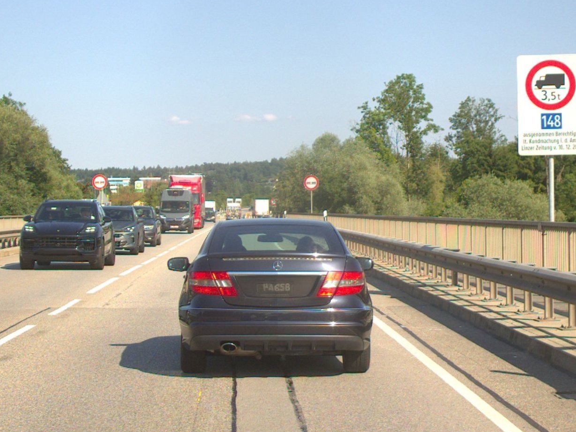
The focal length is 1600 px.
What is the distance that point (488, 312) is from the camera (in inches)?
838

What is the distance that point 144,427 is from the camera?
36.6 ft

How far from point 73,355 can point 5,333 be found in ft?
10.1

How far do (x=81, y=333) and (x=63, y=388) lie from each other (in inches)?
232

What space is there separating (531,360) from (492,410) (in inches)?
158

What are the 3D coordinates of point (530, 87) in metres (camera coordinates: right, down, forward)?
(3.63, -1.90, 24.10)

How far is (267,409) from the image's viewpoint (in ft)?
39.8

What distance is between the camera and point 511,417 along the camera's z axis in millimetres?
11718

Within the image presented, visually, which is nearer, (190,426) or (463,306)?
(190,426)

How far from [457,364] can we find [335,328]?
2.99m

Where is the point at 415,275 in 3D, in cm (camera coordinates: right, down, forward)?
(259, 119, 3253)

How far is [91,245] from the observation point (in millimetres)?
38060

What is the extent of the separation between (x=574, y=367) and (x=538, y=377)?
340mm

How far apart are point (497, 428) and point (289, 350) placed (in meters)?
2.33

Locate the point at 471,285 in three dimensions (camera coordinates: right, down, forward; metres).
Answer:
(3.01, 1.14, 26.41)

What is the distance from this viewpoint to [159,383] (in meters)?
14.0

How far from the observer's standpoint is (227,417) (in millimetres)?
11685

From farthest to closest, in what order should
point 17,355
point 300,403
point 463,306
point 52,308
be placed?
point 52,308, point 463,306, point 17,355, point 300,403

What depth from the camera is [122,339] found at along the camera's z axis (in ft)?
60.6

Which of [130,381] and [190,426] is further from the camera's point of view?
[130,381]

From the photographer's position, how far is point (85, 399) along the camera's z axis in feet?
41.7

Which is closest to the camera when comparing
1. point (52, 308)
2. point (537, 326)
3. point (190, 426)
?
point (190, 426)

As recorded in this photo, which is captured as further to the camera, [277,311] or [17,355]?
[17,355]
